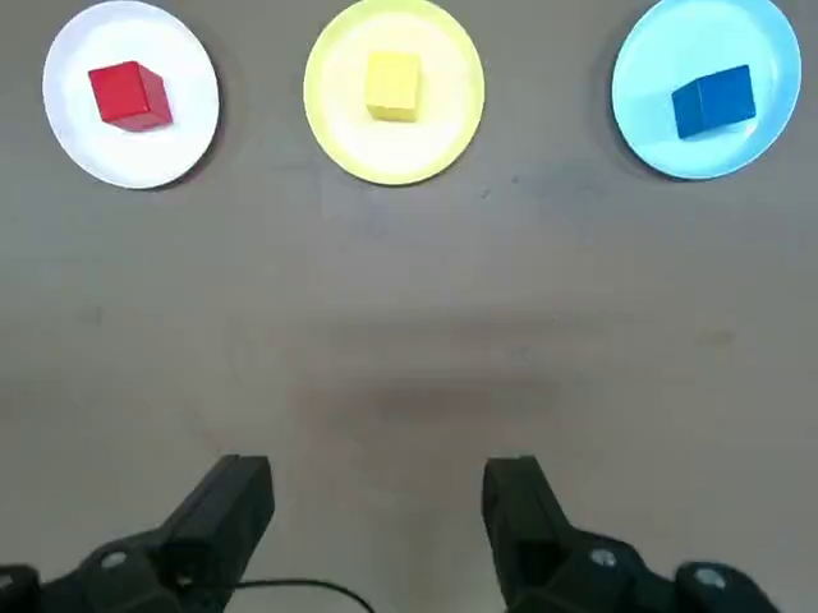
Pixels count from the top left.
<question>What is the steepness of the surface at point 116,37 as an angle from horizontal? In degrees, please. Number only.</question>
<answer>5</answer>
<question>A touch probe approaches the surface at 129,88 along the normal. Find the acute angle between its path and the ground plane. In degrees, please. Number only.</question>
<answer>89</answer>
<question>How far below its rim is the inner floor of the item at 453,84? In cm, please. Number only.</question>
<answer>1.2</answer>
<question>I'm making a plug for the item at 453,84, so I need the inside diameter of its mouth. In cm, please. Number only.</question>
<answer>17.3</answer>
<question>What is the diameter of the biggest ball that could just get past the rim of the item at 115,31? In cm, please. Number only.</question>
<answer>16.8</answer>
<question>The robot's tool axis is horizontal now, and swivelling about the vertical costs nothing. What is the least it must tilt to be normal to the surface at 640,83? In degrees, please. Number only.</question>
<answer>86</answer>
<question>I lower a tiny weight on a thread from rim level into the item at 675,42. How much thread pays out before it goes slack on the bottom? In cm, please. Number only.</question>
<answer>1.4</answer>
